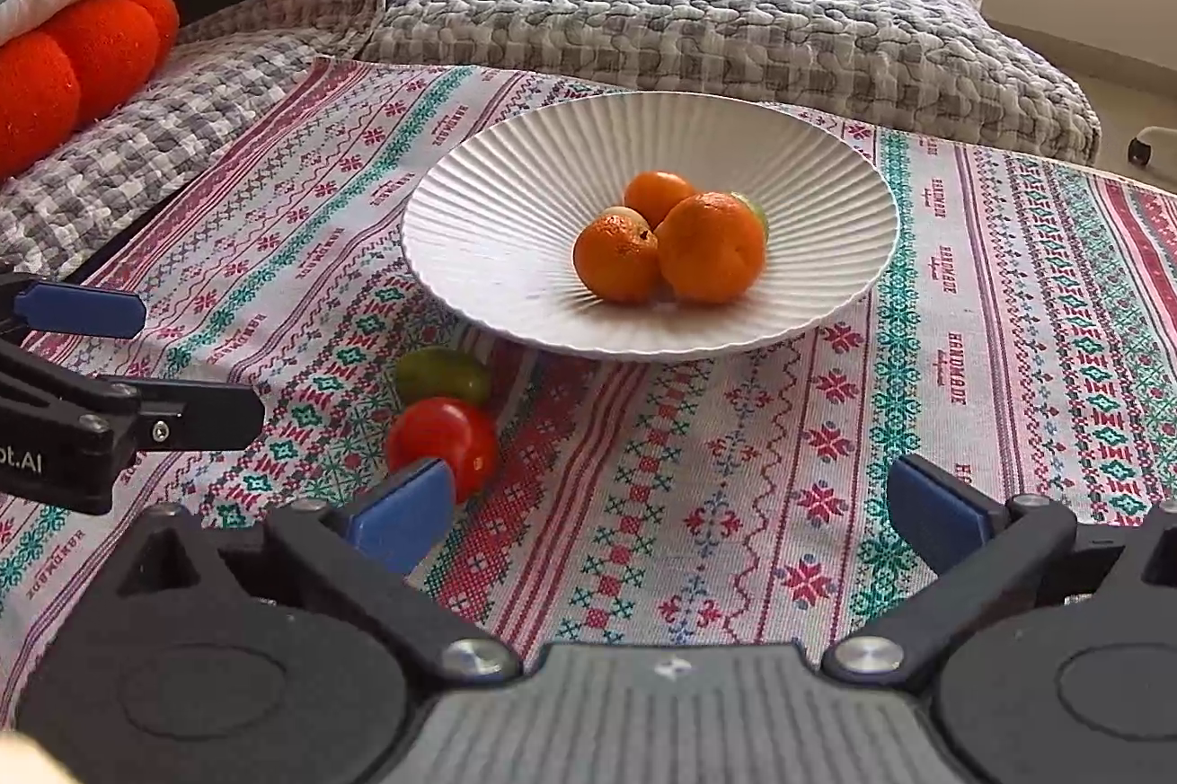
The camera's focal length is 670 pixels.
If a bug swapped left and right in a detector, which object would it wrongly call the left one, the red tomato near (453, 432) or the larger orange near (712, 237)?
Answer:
The larger orange.
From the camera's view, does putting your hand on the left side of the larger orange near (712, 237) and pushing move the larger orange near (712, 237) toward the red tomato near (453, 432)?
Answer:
No.
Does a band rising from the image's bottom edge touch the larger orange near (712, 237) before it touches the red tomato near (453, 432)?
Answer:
No.
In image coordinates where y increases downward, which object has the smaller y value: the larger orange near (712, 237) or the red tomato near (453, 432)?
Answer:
The larger orange.
